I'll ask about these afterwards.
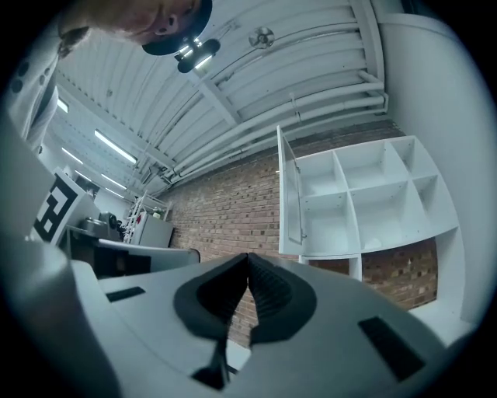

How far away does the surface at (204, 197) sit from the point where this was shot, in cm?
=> 171 cm
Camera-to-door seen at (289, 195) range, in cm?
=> 44 cm
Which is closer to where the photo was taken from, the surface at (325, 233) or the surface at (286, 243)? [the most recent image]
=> the surface at (286, 243)
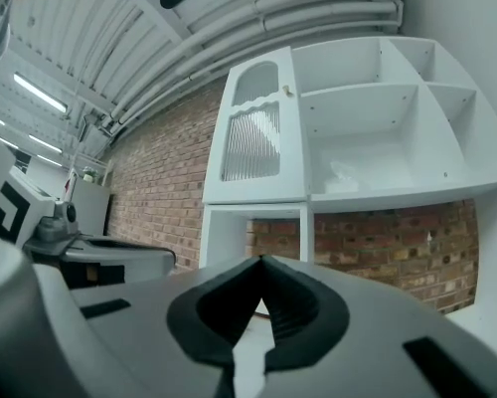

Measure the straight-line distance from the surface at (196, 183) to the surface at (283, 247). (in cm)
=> 62 cm
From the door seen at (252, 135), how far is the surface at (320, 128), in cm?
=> 27 cm
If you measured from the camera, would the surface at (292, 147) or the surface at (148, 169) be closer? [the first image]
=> the surface at (292, 147)
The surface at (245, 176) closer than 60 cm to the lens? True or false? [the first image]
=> false
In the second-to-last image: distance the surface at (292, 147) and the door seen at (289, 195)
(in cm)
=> 100 cm
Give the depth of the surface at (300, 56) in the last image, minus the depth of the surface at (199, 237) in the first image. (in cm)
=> -96 cm
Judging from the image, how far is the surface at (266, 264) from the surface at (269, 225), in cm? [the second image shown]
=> 54 cm
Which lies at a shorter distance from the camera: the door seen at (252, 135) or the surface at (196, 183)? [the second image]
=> the door seen at (252, 135)
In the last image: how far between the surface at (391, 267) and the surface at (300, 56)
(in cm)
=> 89 cm
